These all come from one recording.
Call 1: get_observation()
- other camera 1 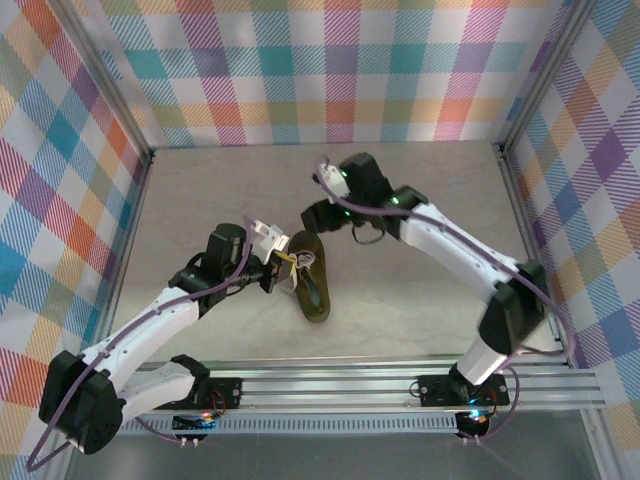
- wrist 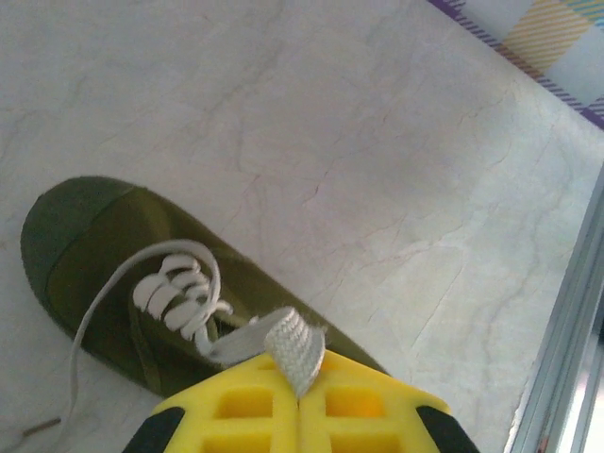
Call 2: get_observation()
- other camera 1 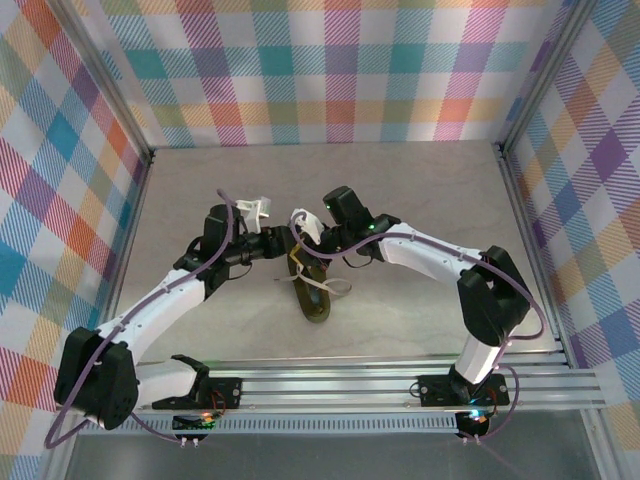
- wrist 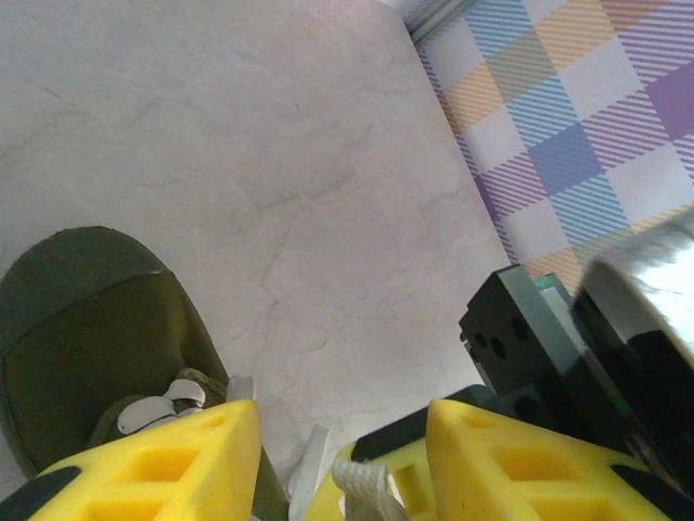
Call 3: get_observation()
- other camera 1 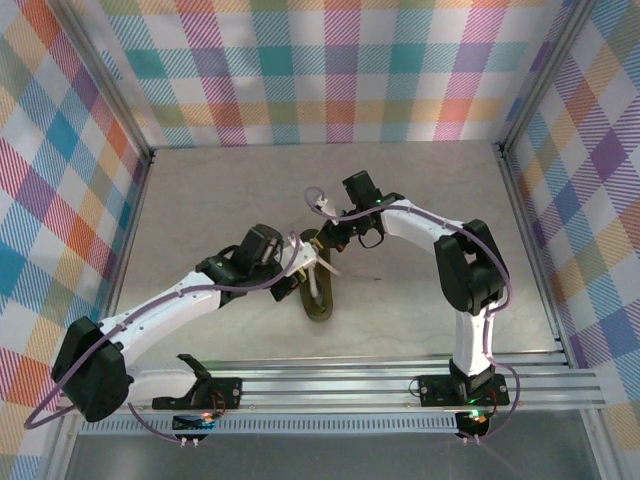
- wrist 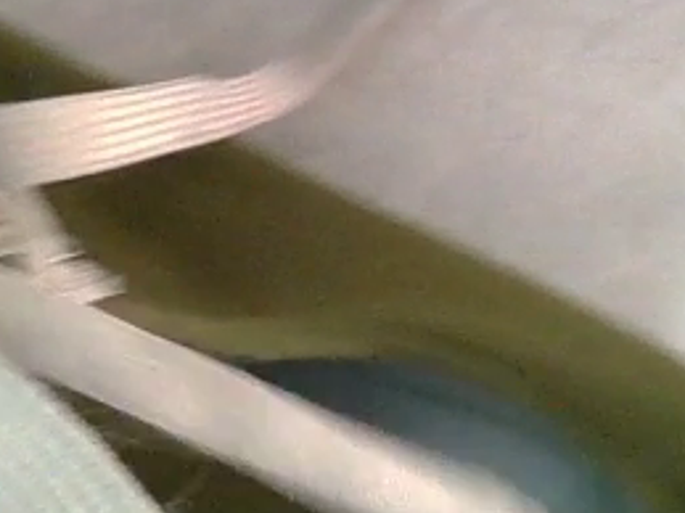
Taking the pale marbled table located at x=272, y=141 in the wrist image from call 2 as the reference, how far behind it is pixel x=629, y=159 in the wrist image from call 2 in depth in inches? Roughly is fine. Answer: 9
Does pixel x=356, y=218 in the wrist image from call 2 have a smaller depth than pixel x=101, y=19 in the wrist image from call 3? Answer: Nope
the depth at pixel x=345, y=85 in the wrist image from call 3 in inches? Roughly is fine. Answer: 9
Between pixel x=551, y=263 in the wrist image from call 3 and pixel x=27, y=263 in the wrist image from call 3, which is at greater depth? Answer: pixel x=551, y=263 in the wrist image from call 3
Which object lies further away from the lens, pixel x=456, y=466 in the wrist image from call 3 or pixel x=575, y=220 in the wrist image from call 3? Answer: pixel x=575, y=220 in the wrist image from call 3
